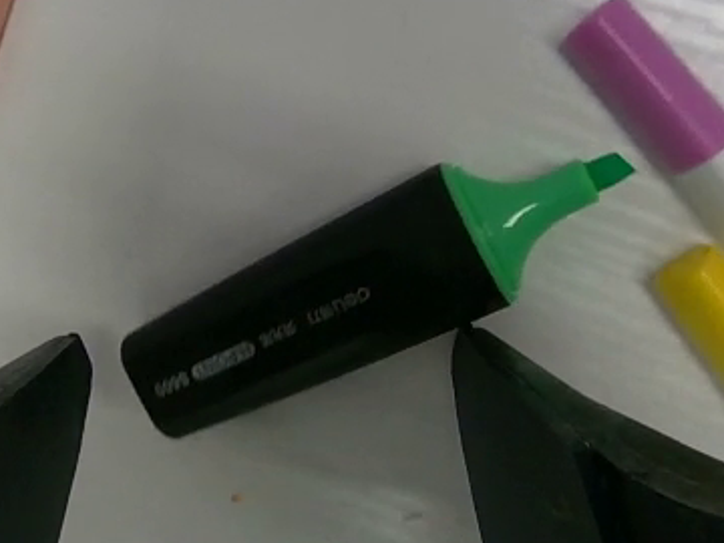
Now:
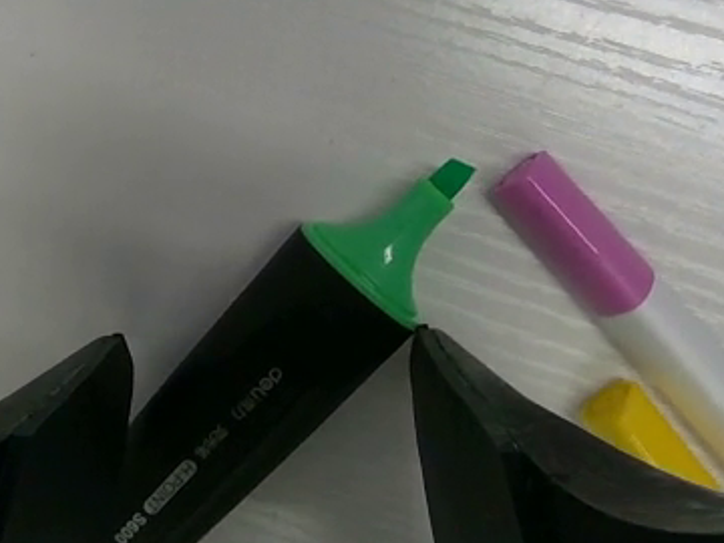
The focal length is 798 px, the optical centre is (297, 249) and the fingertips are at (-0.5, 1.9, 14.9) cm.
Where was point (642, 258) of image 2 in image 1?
[722, 107]
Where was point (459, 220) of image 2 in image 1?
[527, 73]
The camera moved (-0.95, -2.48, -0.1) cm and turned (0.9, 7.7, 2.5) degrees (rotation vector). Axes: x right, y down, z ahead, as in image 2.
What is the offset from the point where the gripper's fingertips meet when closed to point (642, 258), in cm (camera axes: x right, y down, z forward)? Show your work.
Match in image 1: (722, 107)
Lens distortion: small
With the camera's turn undone = (722, 107) rotated by (-0.9, -7.7, -2.5) degrees = (586, 113)
Disparity in y = 113 - 258 = -145 px
Pixels from centre = 113 - 249 = -136 px
Depth = (focal length * move down - pixels from centre * move ahead) / disparity = (798 * (-2.48) - (-136) * (-0.1)) / (-145) = (-1979.04 - 13.6) / (-145) = -1992.64 / (-145) = 13.7 cm
Right of the camera = (x - centre x) * depth / focal length = (642 - 297) * 13.7 / 798 = 5.9 cm
Down from the camera = (y - centre y) * depth / focal length = (258 - 249) * 13.7 / 798 = 0.2 cm
Offset = (right, down, depth) - fingertips = (5.9, 0.2, 13.7) - (-0.5, 1.9, 14.9) = (6.4, -1.7, -1.2) cm
Would the fingertips close on that exact spot? no
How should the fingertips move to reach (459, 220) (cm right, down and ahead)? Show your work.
Match in image 1: (527, 73)
Lens distortion: small
With the camera's turn undone = (527, 73) rotated by (-0.9, -7.7, -2.5) degrees = (407, 84)
Disparity in y = 84 - 220 = -136 px
Pixels from centre = 84 - 249 = -165 px
Depth = (focal length * move down - pixels from centre * move ahead) / disparity = (798 * (-2.48) - (-165) * (-0.1)) / (-136) = (-1979.04 - 16.5) / (-136) = -1995.54 / (-136) = 14.7 cm
Right of the camera = (x - centre x) * depth / focal length = (459 - 297) * 14.7 / 798 = 3.0 cm
Down from the camera = (y - centre y) * depth / focal length = (220 - 249) * 14.7 / 798 = -0.5 cm
Offset = (right, down, depth) - fingertips = (3.0, -0.5, 14.7) - (-0.5, 1.9, 14.9) = (3.5, -2.4, -0.2) cm
Would the fingertips close on that exact spot? no
